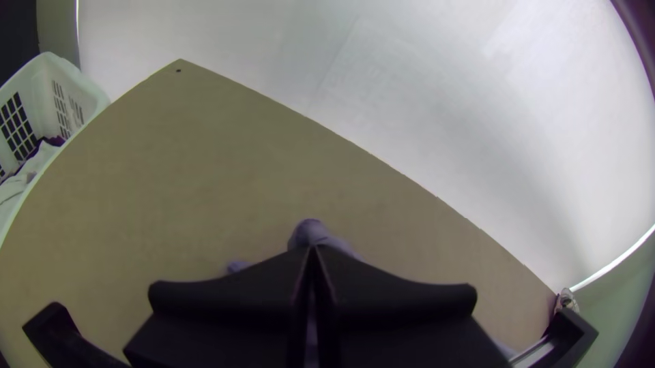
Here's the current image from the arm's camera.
range to the point at [438, 16]	6.6 in.
depth of the point at [312, 84]	10.9 in.
the point at [446, 258] distance to camera	9.1 in.
depth at the point at [277, 185]	7.9 in.
measured depth of the point at [282, 150]	8.8 in.
distance from camera to the point at [430, 268]	8.5 in.
estimated depth of the point at [264, 135]	8.9 in.
